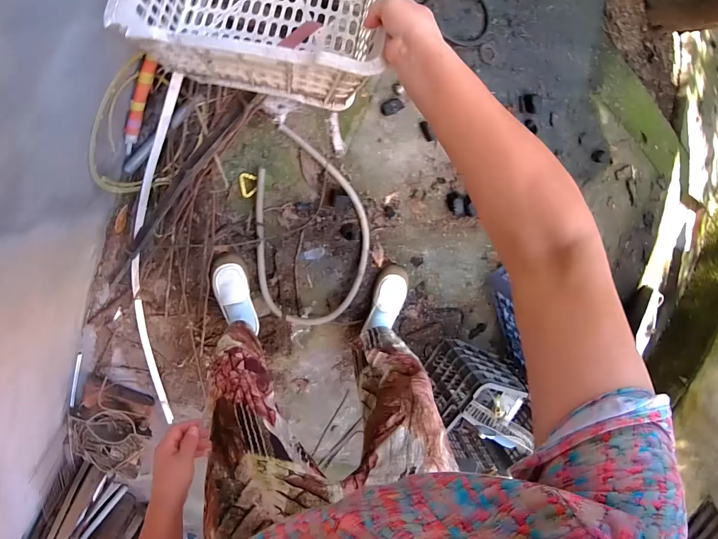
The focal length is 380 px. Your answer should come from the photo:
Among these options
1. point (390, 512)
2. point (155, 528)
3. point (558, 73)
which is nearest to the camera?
point (390, 512)

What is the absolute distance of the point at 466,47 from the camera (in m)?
0.86

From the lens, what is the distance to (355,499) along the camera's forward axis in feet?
0.82

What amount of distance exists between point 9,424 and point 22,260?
0.41m

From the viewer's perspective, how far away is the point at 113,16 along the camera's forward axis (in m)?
0.27

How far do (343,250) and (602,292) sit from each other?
32.16 inches

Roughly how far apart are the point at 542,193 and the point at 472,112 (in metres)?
0.08

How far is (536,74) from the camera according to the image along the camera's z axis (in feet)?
3.05

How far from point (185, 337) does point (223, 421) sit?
1.600 feet

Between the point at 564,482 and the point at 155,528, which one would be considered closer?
the point at 564,482

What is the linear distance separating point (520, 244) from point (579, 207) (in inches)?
2.18

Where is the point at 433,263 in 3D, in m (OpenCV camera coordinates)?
(0.216, -0.016, 1.075)

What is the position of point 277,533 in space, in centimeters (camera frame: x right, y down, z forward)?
(-5.5, 22.9, 26.0)

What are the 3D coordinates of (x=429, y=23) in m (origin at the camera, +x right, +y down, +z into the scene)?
(0.078, -0.224, 0.293)

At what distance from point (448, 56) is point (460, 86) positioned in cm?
3.5

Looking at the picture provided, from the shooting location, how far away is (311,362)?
1.10 meters

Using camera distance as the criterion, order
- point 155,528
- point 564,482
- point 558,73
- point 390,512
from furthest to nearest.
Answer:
1. point 558,73
2. point 155,528
3. point 390,512
4. point 564,482

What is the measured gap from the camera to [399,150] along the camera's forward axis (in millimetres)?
934

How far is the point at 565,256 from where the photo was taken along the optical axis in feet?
0.78

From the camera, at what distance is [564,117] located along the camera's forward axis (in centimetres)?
99.5

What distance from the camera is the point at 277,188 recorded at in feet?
2.92

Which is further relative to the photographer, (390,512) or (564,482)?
(390,512)

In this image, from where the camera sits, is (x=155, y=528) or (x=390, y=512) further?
(x=155, y=528)
